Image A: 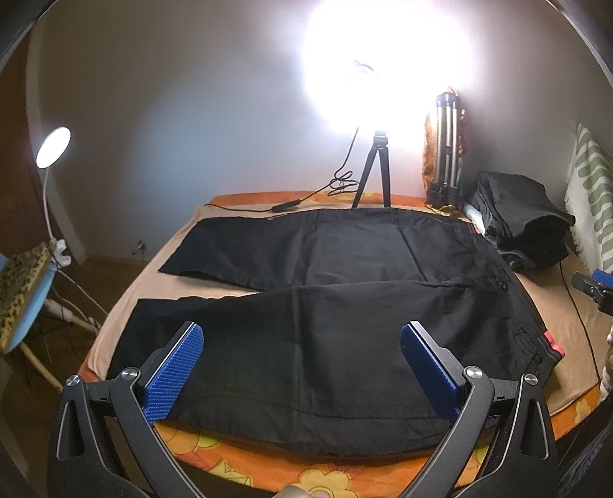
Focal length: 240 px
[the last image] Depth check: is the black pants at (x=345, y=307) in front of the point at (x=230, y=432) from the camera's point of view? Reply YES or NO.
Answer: NO
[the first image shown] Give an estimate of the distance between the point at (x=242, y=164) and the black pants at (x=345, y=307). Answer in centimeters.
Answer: 54.1
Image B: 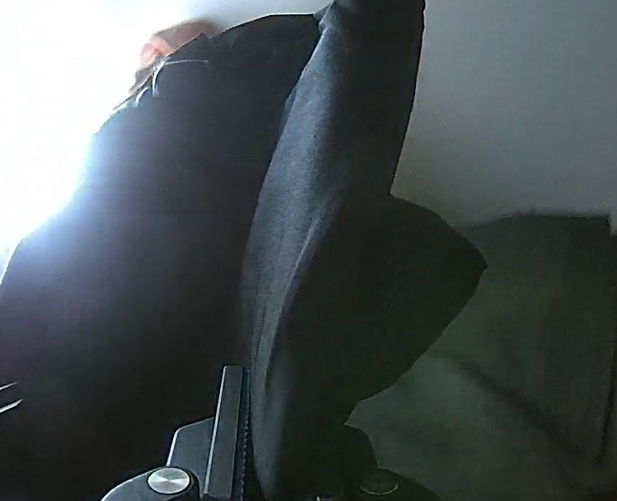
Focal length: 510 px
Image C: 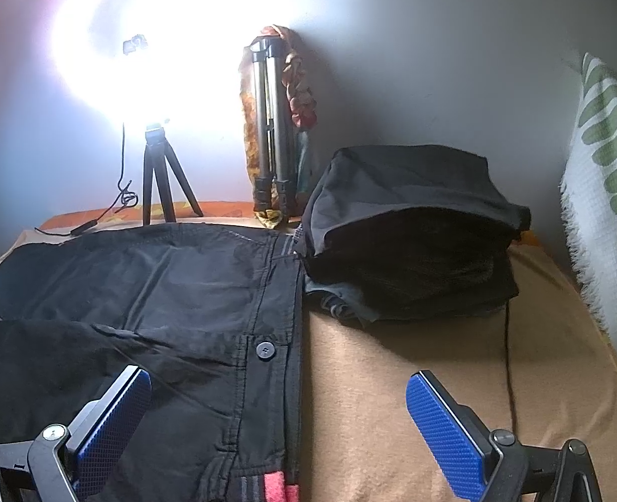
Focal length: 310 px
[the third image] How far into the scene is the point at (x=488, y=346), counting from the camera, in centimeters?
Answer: 29.1
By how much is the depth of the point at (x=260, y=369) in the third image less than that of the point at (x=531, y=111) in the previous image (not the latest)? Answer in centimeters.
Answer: 12.3
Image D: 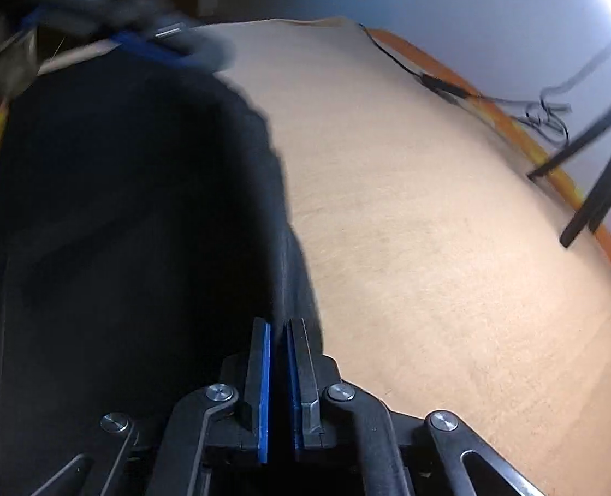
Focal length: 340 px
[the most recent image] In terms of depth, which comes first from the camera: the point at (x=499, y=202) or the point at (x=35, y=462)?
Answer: point at (x=35, y=462)
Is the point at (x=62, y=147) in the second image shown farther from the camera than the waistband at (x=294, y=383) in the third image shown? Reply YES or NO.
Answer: YES
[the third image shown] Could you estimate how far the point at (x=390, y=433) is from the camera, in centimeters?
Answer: 21.6
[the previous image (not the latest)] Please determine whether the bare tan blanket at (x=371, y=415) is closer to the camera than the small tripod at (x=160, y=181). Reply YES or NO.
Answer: YES
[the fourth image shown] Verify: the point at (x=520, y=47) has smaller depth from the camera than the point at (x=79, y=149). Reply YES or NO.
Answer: NO
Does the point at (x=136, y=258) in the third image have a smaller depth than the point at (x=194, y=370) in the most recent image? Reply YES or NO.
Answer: NO
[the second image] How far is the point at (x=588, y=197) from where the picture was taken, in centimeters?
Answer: 40.7
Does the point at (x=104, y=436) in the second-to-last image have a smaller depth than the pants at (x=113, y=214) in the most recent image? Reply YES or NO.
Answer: YES
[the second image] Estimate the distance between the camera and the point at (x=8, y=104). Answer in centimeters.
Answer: 47.4
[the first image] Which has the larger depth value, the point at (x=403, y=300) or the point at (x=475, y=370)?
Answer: point at (x=403, y=300)
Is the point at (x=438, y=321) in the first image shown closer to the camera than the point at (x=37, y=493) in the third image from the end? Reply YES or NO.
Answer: NO
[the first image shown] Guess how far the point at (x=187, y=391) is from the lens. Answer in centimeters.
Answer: 22.1
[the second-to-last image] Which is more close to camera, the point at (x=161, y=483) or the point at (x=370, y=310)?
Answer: point at (x=161, y=483)
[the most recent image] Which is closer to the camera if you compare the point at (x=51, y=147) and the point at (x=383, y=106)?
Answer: point at (x=51, y=147)
